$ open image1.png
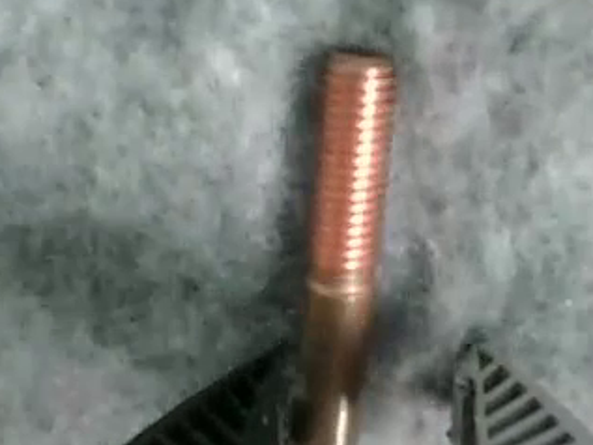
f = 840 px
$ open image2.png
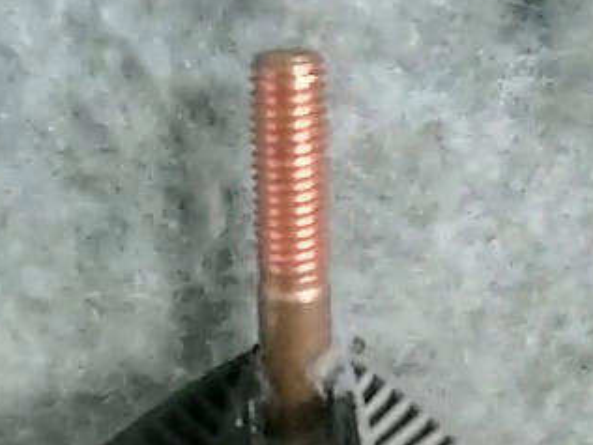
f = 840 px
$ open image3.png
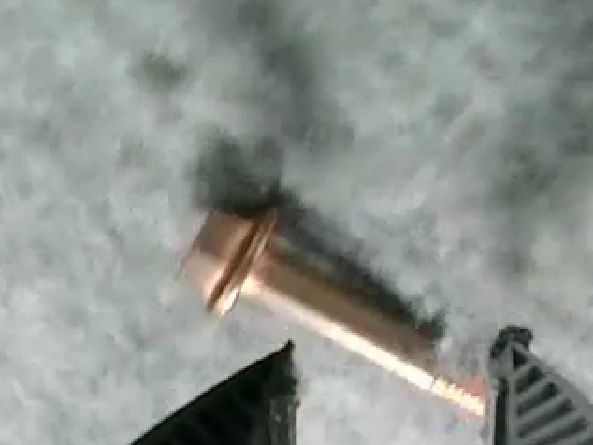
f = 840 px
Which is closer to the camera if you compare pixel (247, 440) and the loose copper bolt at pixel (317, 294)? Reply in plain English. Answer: Pixel (247, 440) is the nearer one.
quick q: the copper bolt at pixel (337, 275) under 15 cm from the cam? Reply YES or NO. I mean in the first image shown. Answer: YES
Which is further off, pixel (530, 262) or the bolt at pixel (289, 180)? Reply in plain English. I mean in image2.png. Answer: Pixel (530, 262) lies farther out.
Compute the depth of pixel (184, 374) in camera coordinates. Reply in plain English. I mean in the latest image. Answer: It's about 16.6 cm away.
